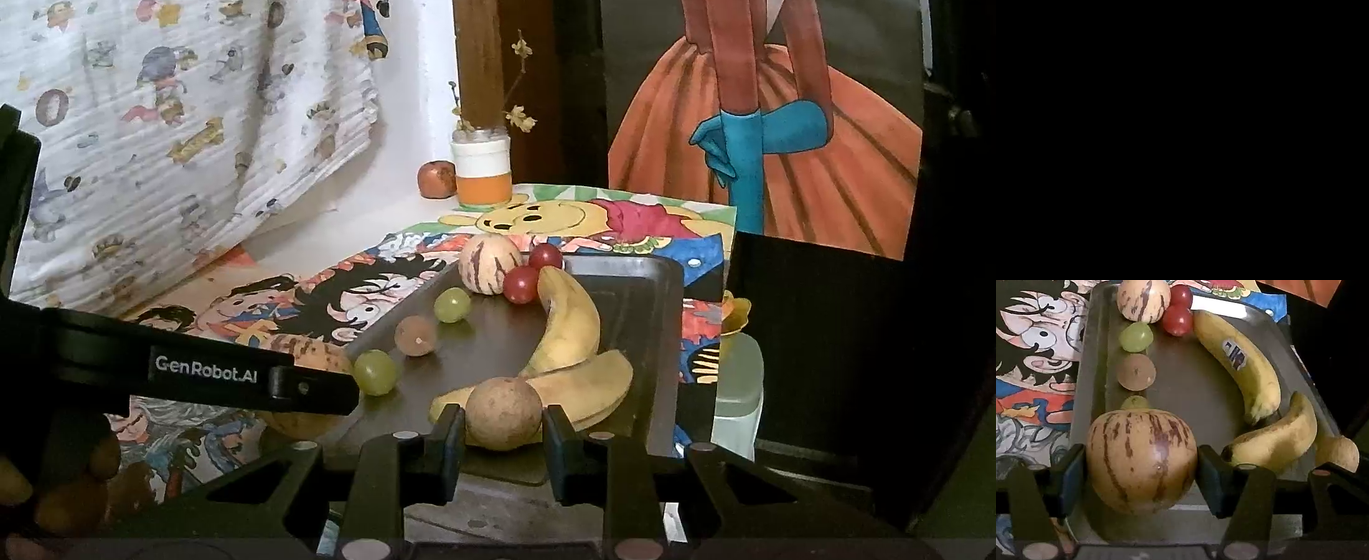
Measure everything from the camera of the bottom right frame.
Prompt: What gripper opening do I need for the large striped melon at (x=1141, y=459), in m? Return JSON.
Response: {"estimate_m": 0.047}

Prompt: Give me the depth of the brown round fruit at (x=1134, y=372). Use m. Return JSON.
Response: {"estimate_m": 0.236}

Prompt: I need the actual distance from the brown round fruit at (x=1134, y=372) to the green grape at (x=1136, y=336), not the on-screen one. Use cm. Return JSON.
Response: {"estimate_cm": 4.7}

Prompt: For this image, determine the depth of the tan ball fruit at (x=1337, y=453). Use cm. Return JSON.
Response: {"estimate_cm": 15.9}

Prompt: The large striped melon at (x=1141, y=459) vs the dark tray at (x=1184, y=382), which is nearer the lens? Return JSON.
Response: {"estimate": "large striped melon"}

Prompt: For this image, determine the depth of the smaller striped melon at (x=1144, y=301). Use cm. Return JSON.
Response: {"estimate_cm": 30.0}

